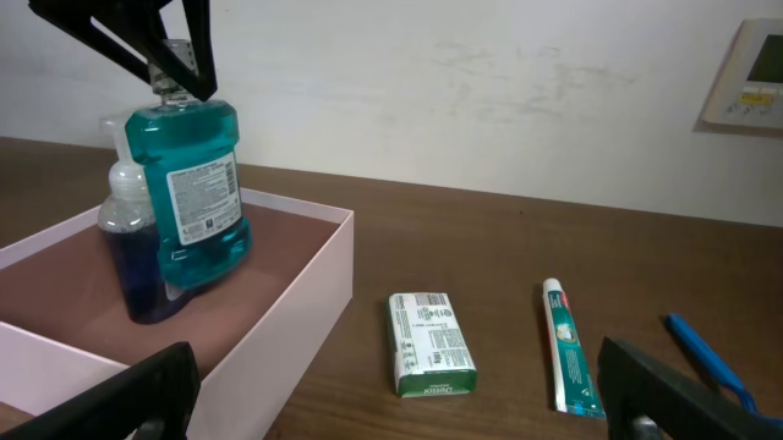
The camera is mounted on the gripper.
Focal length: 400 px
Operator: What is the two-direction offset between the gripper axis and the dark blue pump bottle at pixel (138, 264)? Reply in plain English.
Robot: Move the gripper 193 mm to the left and 87 mm down.
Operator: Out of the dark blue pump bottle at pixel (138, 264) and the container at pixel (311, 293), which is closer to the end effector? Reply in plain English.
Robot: The container is the nearer one.
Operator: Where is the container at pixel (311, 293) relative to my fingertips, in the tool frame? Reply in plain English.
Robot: The fingertips will meet the container at pixel (311, 293) after a gripper-frame move of 55 mm to the left, 93 mm down and 160 mm forward.
